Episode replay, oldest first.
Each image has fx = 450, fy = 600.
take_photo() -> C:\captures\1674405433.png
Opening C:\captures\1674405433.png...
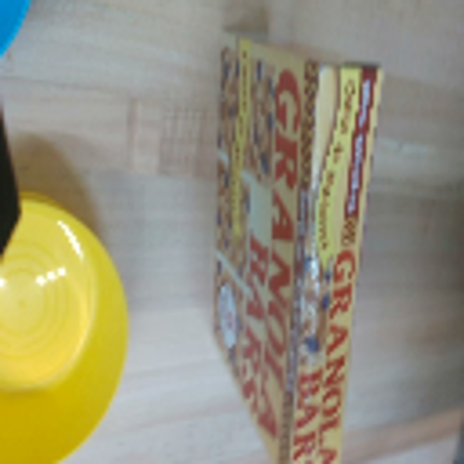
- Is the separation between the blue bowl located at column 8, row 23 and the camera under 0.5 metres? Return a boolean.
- true
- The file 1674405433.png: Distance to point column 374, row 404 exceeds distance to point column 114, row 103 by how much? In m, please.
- Roughly 0.182 metres.
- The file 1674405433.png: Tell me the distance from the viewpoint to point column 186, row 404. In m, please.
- It's about 0.357 metres away.
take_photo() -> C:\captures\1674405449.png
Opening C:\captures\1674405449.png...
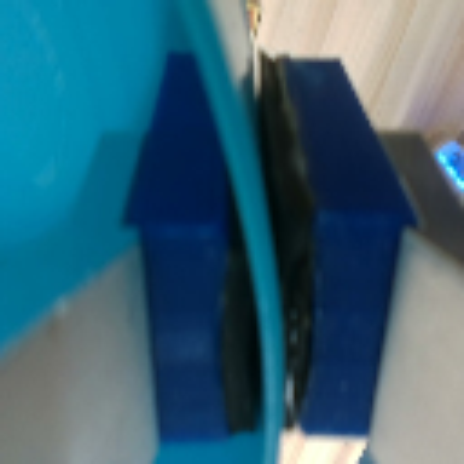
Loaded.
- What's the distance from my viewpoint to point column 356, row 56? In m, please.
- I'd say 0.622 metres.
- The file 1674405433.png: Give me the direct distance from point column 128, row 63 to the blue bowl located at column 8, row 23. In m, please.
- 0.072 metres
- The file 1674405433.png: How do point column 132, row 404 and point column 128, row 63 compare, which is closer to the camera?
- Point column 128, row 63 is nearer the lens.
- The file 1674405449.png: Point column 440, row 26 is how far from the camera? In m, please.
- It's about 0.610 metres away.
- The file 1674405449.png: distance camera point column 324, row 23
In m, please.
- Approximately 0.605 metres.
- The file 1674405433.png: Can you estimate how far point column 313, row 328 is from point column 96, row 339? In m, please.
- It's about 0.148 metres.
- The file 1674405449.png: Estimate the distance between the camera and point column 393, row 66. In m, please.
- Approximately 0.629 metres.
